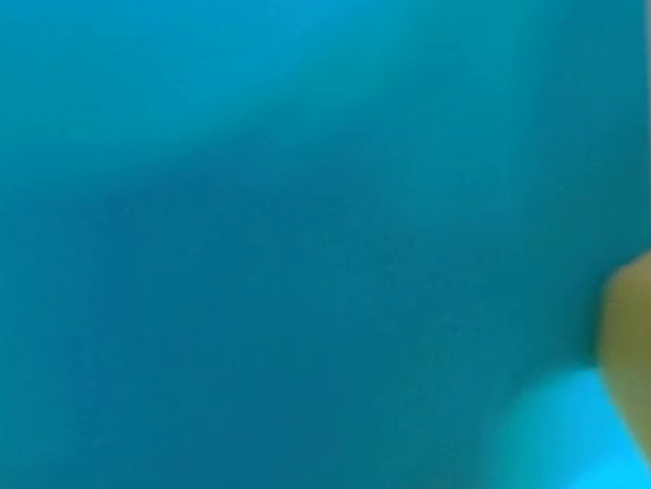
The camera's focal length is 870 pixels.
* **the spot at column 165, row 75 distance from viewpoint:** 8.5 centimeters
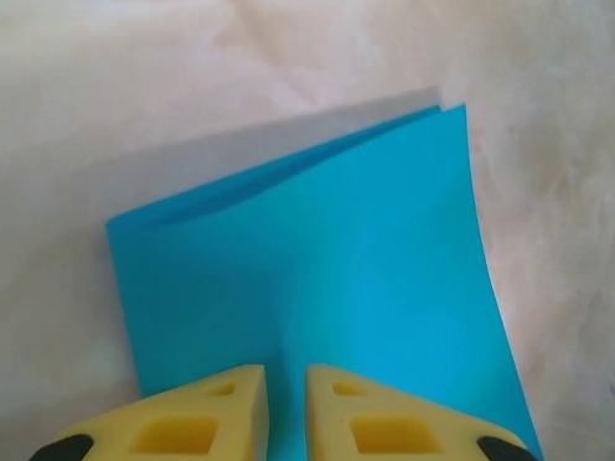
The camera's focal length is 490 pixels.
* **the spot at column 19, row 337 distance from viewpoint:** 7.5 centimeters
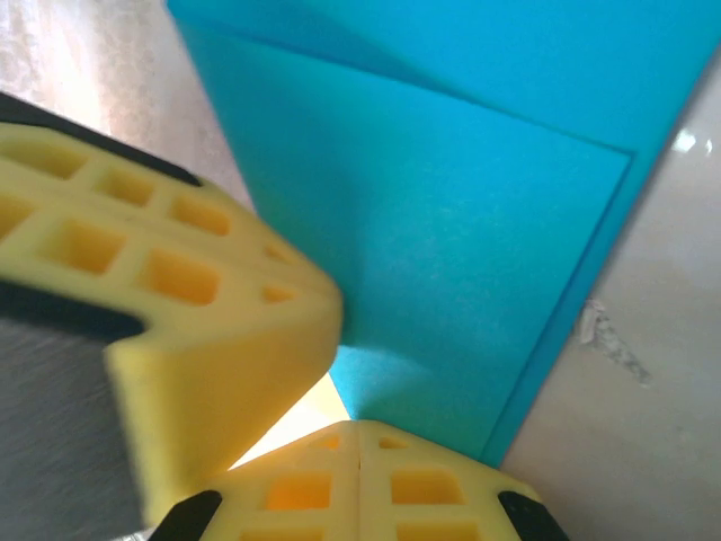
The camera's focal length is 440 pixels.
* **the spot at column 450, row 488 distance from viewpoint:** 7.0 centimeters
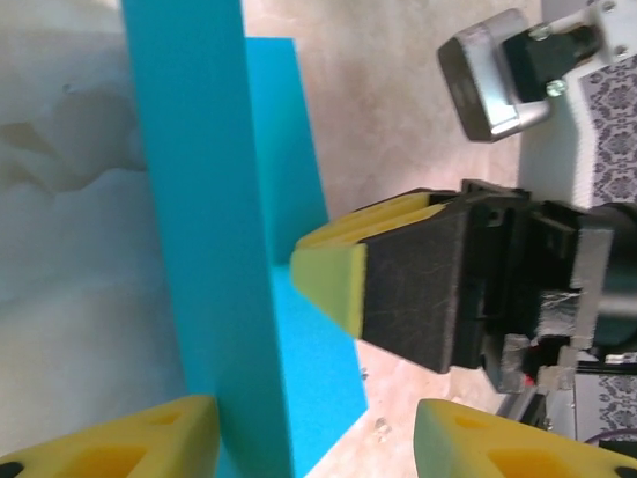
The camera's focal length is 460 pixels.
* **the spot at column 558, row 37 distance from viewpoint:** 14.1 centimeters
